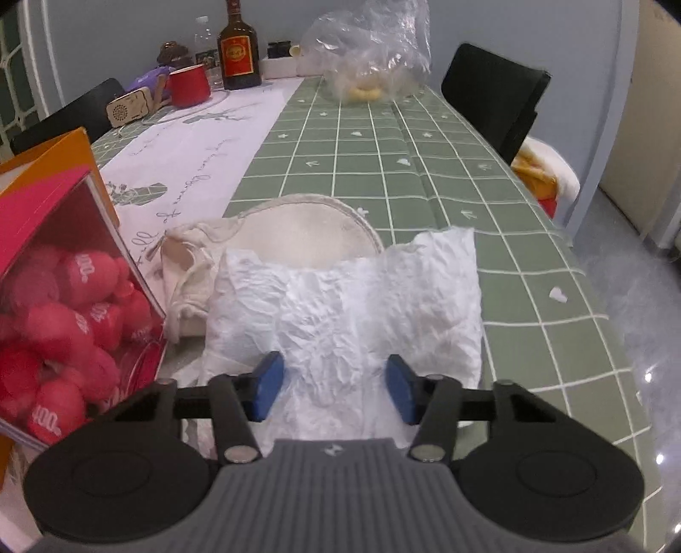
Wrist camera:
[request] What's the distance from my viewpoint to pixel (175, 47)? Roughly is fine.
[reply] 61 cm
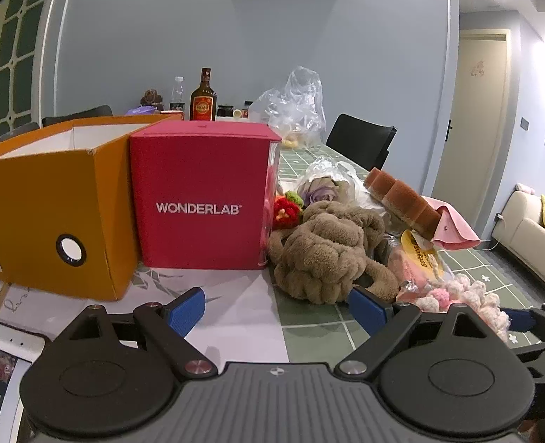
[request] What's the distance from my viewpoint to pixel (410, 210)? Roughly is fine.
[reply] 24 cm
